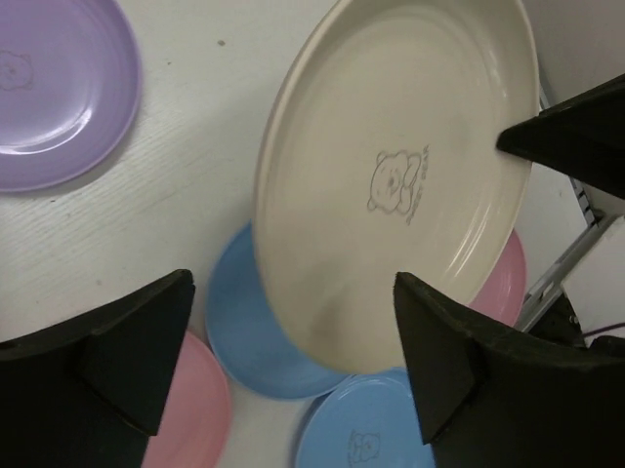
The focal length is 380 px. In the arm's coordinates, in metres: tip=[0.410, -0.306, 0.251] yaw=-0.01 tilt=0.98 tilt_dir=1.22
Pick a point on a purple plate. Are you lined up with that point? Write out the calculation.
Purple plate: at (70, 63)
Spot straight below the gripper: (282, 278)
Gap right in the image ≈ -0.101 m
Gap up in the image ≈ 0.164 m
Image right, in the arm's axes = (cos(yaw), sin(yaw)) = (cos(-0.01), sin(-0.01)) = (1.000, -0.010)
Image up, in the arm's axes = (-sin(yaw), cos(yaw)) = (0.010, 1.000)
Move = gap right · image right + gap up · image up = -0.101 · (1.000, -0.010) + 0.164 · (0.010, 1.000) = (-0.099, 0.165) m
New position = tip + move = (0.410, -0.306) + (-0.099, 0.165) = (0.311, -0.141) m
Distance to move = √((-0.099)² + 0.165²) = 0.192 m
Lined up (within 0.02 m)? 0.192 ≥ 0.02, so no
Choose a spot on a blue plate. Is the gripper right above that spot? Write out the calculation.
Blue plate: at (250, 345)
Spot straight below the gripper: (282, 278)
Gap right in the image ≈ 0.056 m, ignoring height (the point only appears left of the landing spot because of the viewpoint)
Gap up in the image ≈ -0.087 m
Image right, in the arm's axes = (cos(yaw), sin(yaw)) = (cos(-0.01), sin(-0.01)) = (1.000, -0.010)
Image up, in the arm's axes = (-sin(yaw), cos(yaw)) = (0.010, 1.000)
Move = gap right · image right + gap up · image up = 0.056 · (1.000, -0.010) + (-0.087) · (0.010, 1.000) = (0.055, -0.088) m
New position = tip + move = (0.410, -0.306) + (0.055, -0.088) = (0.465, -0.394) m
Distance to move = √(0.055² + (-0.088)²) = 0.104 m
Lined up (within 0.02 m)? 0.104 ≥ 0.02, so no
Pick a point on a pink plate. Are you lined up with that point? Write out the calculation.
Pink plate: at (191, 438)
Spot straight below the gripper: (282, 278)
Gap right in the image ≈ 0.000 m
Gap up in the image ≈ -0.171 m
Image right, in the arm's axes = (cos(yaw), sin(yaw)) = (cos(-0.01), sin(-0.01)) = (1.000, -0.010)
Image up, in the arm's axes = (-sin(yaw), cos(yaw)) = (0.010, 1.000)
Move = gap right · image right + gap up · image up = 0.000 · (1.000, -0.010) + (-0.171) · (0.010, 1.000) = (-0.002, -0.171) m
New position = tip + move = (0.410, -0.306) + (-0.002, -0.171) = (0.408, -0.477) m
Distance to move = √((-0.002)² + (-0.171)²) = 0.171 m
Lined up (within 0.02 m)? 0.171 ≥ 0.02, so no
